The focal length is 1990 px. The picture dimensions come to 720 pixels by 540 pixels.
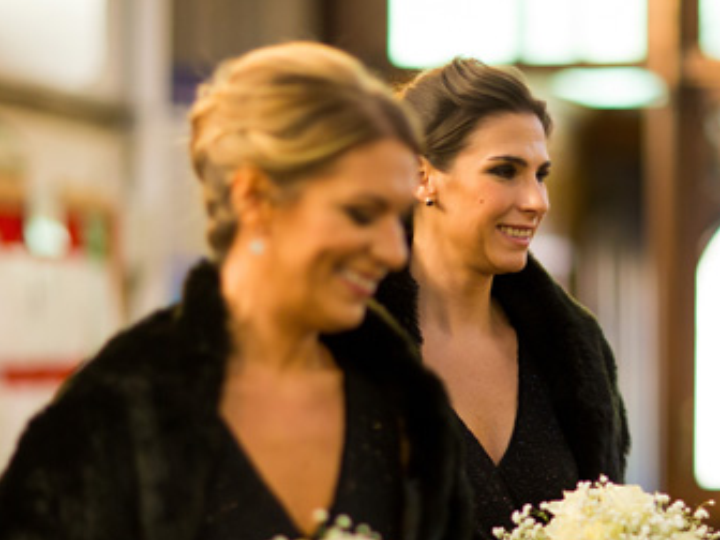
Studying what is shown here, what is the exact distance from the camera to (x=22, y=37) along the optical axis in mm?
8183

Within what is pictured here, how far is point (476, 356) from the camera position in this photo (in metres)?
2.80

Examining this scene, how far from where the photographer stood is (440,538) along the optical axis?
2018 mm

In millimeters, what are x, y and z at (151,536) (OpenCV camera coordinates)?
(-194, 248, 1854)

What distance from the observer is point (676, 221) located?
28.3ft

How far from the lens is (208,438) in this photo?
6.23ft

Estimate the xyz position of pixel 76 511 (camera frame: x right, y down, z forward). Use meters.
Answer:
(-0.26, 0.22, 1.85)

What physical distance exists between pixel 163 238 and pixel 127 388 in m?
6.89

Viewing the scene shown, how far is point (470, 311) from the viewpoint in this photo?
282 cm

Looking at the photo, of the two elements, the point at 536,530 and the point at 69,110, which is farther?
the point at 69,110

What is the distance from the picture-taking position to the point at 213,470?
191 centimetres

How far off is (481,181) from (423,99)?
153mm

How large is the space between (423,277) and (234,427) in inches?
36.1

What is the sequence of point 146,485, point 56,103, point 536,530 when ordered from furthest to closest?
1. point 56,103
2. point 536,530
3. point 146,485

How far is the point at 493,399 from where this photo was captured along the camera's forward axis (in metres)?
2.78

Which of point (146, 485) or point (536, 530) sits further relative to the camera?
point (536, 530)

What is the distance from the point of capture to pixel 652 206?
8637 mm

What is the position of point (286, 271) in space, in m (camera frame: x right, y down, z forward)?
(-0.07, 0.00, 1.89)

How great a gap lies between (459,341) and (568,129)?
34.9 feet

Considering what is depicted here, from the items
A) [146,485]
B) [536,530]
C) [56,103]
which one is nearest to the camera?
[146,485]

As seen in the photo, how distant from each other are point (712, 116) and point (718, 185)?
0.30 m

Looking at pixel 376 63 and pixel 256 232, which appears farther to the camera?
pixel 376 63

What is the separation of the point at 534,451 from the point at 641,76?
6554 millimetres
